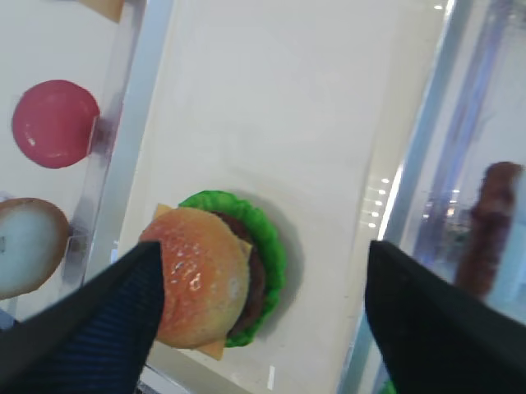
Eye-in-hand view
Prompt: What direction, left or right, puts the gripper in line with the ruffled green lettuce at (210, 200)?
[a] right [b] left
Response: b

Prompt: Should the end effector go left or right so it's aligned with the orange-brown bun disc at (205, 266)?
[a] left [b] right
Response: a

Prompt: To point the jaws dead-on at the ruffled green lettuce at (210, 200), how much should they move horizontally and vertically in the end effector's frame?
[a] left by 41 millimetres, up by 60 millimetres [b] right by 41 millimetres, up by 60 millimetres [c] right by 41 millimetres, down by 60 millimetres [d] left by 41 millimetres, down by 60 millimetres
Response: d

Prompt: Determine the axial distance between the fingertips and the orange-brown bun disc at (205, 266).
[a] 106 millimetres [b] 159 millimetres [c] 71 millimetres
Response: a

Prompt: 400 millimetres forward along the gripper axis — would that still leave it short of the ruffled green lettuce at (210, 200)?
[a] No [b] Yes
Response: a

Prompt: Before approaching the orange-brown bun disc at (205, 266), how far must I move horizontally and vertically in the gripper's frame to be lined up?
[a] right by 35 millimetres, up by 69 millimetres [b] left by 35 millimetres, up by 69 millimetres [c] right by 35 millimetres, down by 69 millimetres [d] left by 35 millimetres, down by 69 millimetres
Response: d

